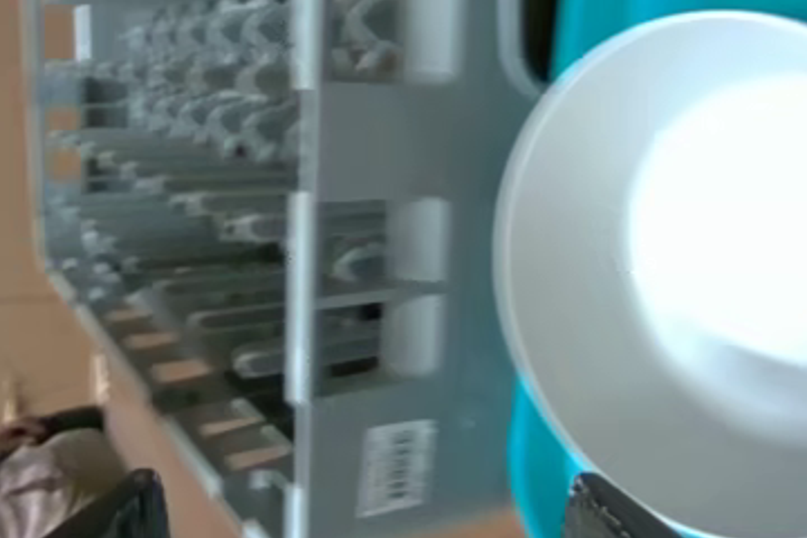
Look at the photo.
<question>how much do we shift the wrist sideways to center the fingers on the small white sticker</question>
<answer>Right: 1.1 cm.</answer>
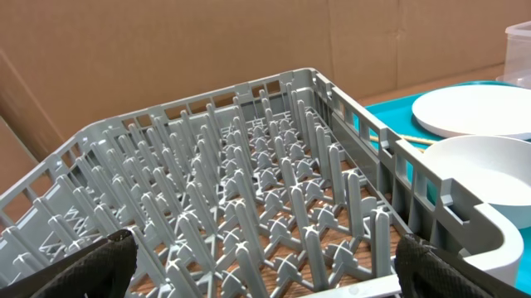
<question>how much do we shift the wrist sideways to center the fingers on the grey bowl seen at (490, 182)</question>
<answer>Right: 25.7 cm.</answer>
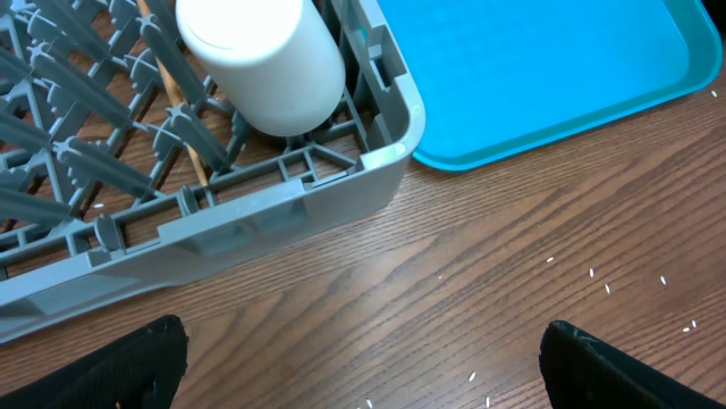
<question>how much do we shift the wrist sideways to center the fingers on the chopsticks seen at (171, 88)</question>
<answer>Left: 12.7 cm.</answer>
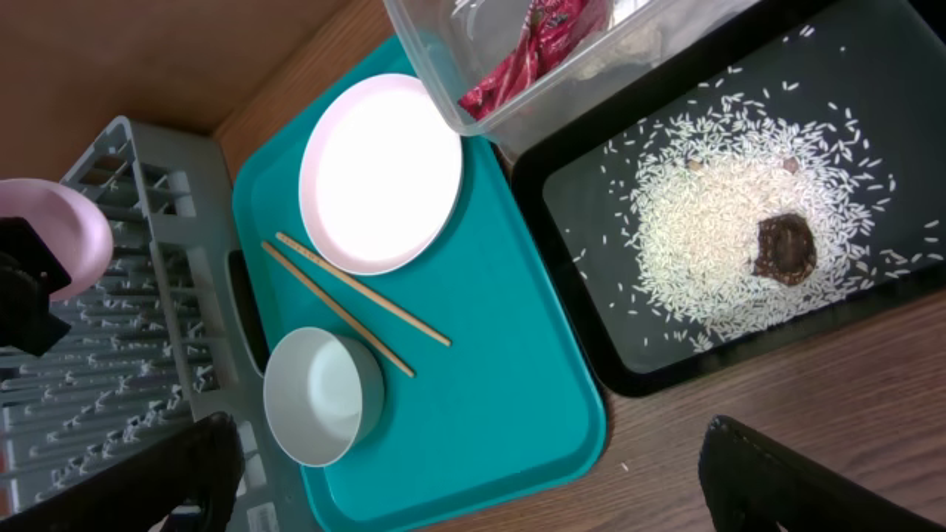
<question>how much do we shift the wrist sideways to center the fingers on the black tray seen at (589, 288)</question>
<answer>Right: 8.8 cm.</answer>
